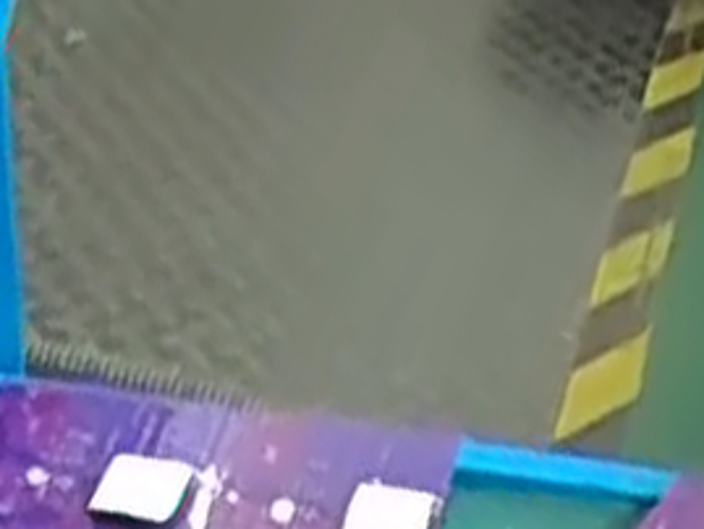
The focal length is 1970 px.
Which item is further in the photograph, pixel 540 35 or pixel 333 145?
pixel 540 35

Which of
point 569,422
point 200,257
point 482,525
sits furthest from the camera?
point 200,257

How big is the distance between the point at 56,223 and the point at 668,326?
0.478 metres

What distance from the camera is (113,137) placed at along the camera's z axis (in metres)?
1.631

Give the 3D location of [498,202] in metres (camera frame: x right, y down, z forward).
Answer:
(0.113, -0.048, 1.529)

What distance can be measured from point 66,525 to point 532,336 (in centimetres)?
70.5

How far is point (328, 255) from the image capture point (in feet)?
4.982

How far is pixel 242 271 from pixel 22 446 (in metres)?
0.672

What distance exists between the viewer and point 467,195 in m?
1.542

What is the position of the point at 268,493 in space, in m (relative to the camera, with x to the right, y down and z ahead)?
(-0.033, 0.093, 0.815)

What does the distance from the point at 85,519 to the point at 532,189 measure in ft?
2.622

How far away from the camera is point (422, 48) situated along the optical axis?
170.0 cm

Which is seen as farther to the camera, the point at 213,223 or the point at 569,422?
the point at 213,223

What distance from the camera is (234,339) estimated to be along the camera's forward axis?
4.635 ft

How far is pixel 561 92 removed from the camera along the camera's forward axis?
1.700 metres

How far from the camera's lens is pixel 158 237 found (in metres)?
1.532

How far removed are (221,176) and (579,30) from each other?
1.433ft

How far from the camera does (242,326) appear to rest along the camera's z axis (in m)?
1.422

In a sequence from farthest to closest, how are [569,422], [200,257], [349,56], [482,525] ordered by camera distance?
[349,56] > [200,257] > [569,422] > [482,525]

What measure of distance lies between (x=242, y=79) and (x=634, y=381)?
0.533 meters

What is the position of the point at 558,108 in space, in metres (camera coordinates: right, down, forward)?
(0.175, -0.132, 1.667)

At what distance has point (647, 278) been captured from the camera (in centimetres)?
143.0
